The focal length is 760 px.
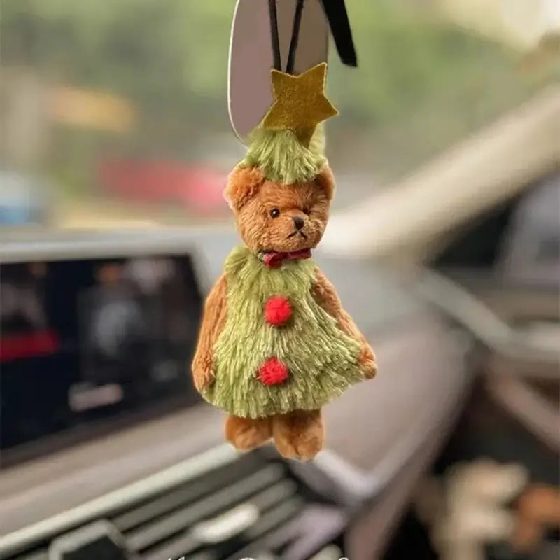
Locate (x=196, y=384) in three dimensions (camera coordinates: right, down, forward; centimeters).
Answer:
(-4, 5, 34)

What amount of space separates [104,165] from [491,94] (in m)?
0.58

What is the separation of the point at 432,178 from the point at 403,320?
286 millimetres

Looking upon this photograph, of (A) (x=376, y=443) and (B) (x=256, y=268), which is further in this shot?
(A) (x=376, y=443)

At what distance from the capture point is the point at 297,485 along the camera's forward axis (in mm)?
750

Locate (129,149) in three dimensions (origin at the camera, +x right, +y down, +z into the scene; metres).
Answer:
(-0.19, -0.17, 0.97)

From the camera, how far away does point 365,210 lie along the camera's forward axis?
1277mm

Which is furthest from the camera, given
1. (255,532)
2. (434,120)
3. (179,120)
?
(434,120)

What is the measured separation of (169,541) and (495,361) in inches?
32.0

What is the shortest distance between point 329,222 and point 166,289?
481 millimetres

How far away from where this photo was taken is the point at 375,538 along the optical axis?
0.84 metres

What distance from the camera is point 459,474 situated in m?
1.15

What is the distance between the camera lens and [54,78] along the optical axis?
0.88 meters

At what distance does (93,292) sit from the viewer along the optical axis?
0.75 metres

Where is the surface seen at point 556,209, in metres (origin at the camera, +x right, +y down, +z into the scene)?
(0.50, -0.13, 1.39)

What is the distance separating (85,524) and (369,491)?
376 mm

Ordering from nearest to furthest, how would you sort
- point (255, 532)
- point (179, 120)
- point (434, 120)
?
1. point (255, 532)
2. point (179, 120)
3. point (434, 120)

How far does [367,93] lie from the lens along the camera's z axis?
922 millimetres

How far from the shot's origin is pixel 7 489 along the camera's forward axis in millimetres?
606

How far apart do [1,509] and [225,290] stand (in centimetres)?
34

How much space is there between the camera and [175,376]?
0.80m

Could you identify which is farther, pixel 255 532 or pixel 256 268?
pixel 255 532

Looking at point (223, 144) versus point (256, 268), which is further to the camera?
point (223, 144)
